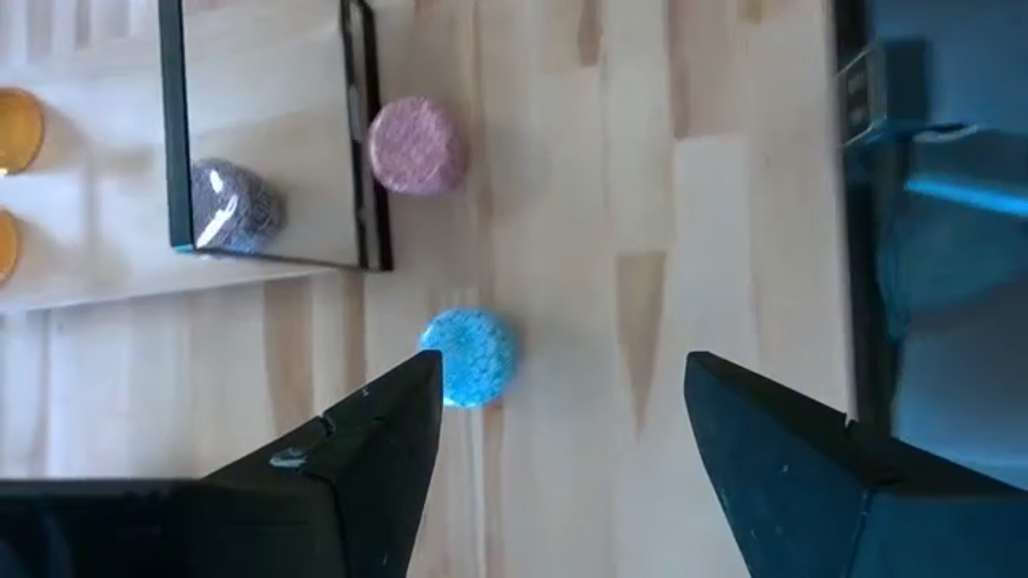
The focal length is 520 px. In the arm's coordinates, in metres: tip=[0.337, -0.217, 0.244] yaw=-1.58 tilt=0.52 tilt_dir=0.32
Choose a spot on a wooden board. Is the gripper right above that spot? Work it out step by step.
Wooden board: pixel (84, 201)
Where the gripper would land: (602, 372)
Error right in the picture ≈ -0.356 m
Error up in the picture ≈ 0.122 m
Picture right, in the arm's axes = (cos(yaw), sin(yaw)) = (cos(-1.58), sin(-1.58)) = (-0.009, -1.000)
Picture up, in the arm's axes = (-sin(yaw), cos(yaw)) = (1.000, -0.009)
Move = error right * picture right + error up * picture up = -0.356 * (-0.009, -1.000) + 0.122 * (1.000, -0.009) = (0.125, 0.355) m
Target = tip + move = (0.337, -0.217) + (0.125, 0.355) = (0.462, 0.138) m
Distance to move = sqrt(0.125^2 + 0.355^2) = 0.376 m
Lined up (within 0.02 m)? 0.376 >= 0.02, so no
